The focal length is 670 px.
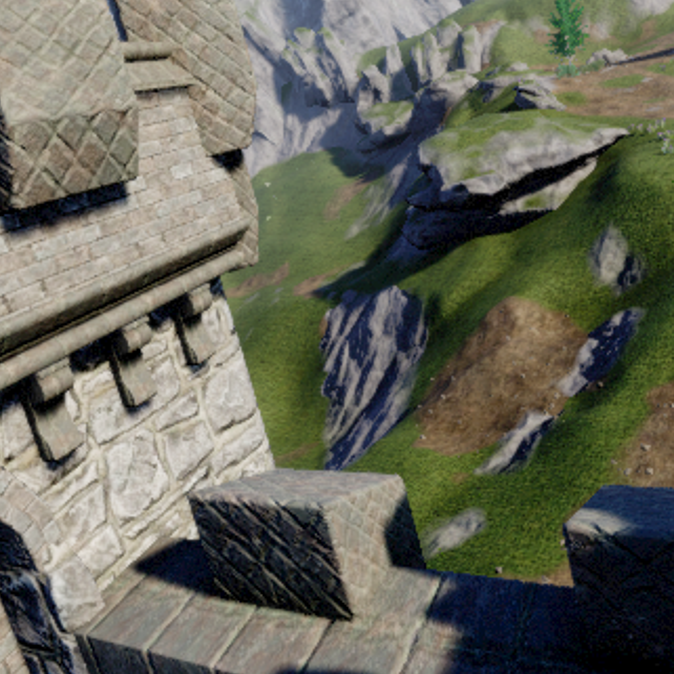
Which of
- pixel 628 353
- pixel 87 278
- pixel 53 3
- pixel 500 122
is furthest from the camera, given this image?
pixel 500 122

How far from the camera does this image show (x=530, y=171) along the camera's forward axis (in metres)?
43.4

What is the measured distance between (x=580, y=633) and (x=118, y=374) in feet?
14.7

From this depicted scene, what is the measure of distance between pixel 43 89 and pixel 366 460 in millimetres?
29605

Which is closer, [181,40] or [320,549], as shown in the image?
[320,549]

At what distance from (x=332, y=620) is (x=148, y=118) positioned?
485cm

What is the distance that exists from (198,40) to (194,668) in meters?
5.92

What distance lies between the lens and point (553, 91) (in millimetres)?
56319

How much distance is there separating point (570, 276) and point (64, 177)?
3548 cm

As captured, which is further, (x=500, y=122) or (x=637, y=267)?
(x=500, y=122)

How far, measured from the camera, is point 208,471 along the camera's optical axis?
7.82 metres

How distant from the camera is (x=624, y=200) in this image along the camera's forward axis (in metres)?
37.2

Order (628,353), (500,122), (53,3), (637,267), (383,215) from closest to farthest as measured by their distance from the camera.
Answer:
(53,3)
(628,353)
(637,267)
(500,122)
(383,215)

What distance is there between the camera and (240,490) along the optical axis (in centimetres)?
569

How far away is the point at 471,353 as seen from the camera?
37250 mm

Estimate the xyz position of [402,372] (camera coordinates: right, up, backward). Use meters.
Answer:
(4.05, -2.03, -43.14)

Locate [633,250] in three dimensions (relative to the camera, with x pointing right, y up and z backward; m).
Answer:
(15.58, 4.71, -35.61)

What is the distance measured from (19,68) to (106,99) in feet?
2.62

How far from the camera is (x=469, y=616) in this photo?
5100 millimetres

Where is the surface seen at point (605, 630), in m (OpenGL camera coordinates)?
(1.61, -1.73, -4.32)

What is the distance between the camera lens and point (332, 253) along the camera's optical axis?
67138 mm

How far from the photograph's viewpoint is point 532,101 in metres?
53.1
